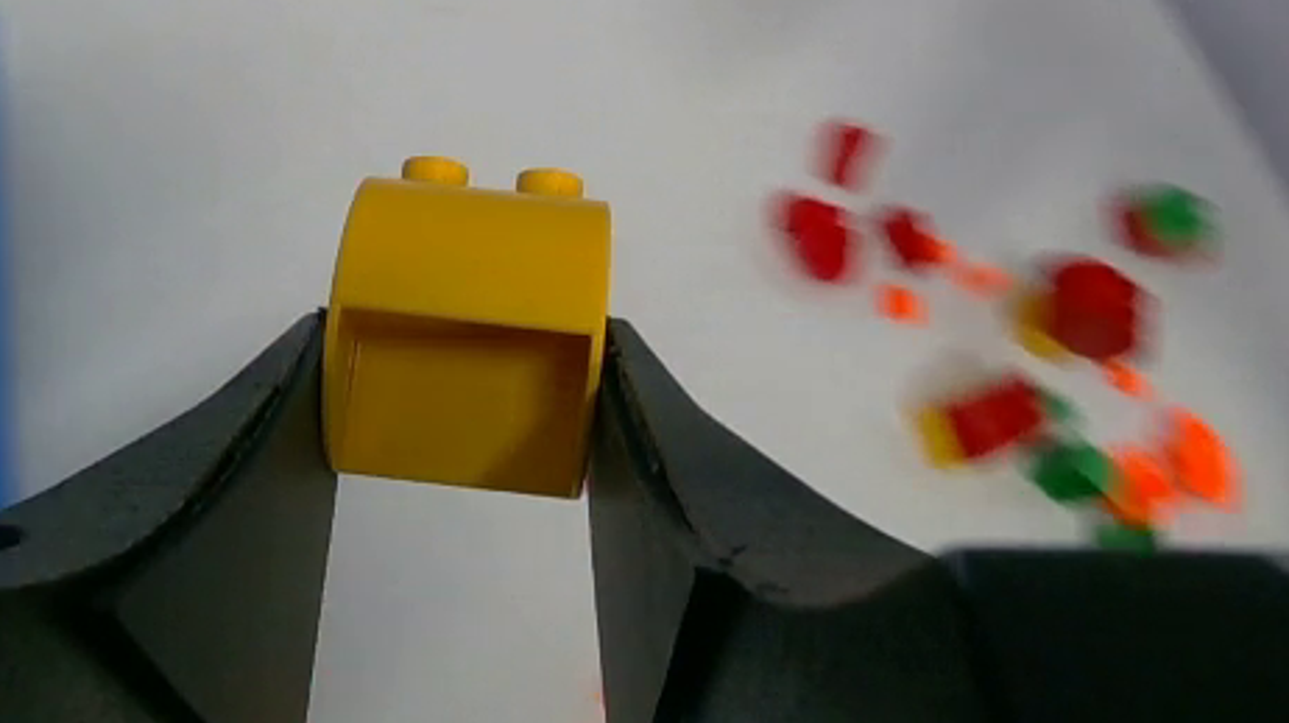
[request] Is the width of the yellow brick above 66 mm? Return a boolean.
[reply] False
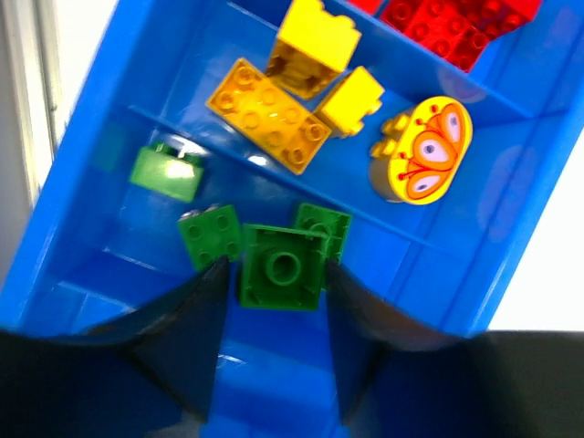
[request] Is the width of the orange plate above 60 mm? Return a boolean.
[reply] False
